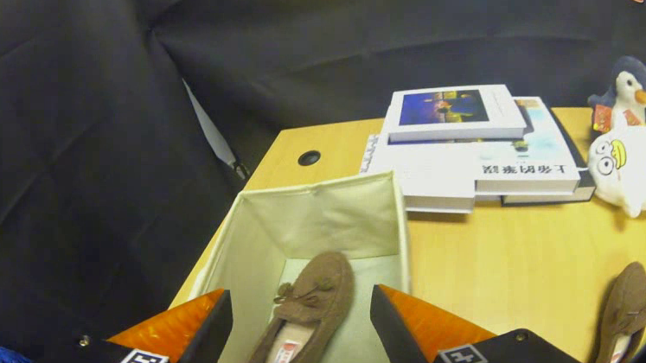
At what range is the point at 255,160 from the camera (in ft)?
3.39

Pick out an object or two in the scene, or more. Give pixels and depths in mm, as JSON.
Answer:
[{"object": "open storage box", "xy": [336, 215], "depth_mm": 322}, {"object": "table", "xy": [518, 266], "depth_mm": 295}]

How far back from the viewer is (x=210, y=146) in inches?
36.78

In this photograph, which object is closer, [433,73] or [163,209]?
[433,73]

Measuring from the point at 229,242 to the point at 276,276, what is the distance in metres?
0.12

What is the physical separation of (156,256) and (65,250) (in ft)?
1.00

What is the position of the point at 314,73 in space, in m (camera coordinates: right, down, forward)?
(-0.019, -0.329, 0.708)

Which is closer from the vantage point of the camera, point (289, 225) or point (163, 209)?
point (289, 225)

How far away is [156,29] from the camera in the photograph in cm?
68.4

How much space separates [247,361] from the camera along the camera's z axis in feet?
0.88

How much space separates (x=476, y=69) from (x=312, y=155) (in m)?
0.48

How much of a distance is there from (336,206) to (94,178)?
68.1 centimetres

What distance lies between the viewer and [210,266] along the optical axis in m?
0.25

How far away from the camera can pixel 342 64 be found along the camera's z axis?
2.191 feet

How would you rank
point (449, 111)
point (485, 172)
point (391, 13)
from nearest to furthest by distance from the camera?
point (485, 172) < point (449, 111) < point (391, 13)

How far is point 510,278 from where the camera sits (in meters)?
0.29

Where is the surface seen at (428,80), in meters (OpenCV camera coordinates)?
(0.267, -0.286, 0.634)

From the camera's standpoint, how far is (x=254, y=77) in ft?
2.50
